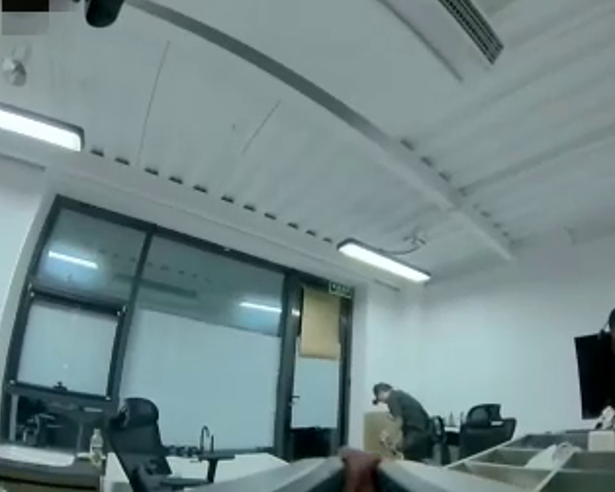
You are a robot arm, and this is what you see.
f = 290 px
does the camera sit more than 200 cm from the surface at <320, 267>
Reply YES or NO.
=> YES.
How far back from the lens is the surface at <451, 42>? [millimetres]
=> It's about 1220 mm away.
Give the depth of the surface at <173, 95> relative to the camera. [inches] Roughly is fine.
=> Depth: 75 in.
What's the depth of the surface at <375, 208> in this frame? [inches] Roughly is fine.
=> Roughly 111 in.
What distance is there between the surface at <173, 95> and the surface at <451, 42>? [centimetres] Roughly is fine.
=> I'd say 167 cm.
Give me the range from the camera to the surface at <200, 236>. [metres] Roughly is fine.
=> Looks like 3.18 m.
